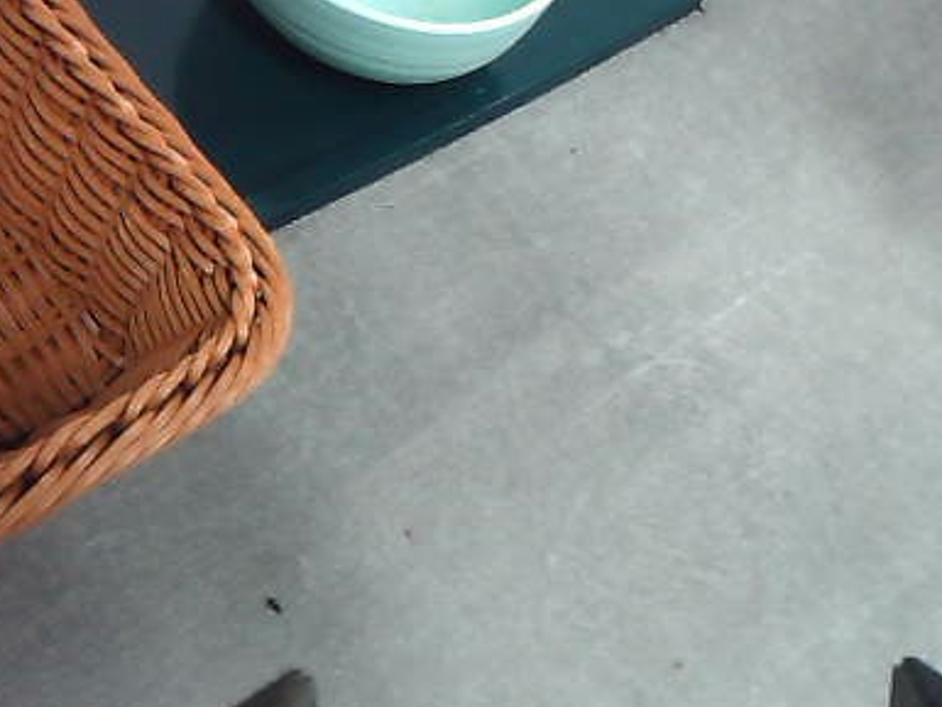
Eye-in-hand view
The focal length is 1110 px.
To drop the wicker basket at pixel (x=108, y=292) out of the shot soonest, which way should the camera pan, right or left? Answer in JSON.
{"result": "right"}

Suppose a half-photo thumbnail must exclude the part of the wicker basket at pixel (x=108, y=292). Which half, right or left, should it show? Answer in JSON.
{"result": "right"}

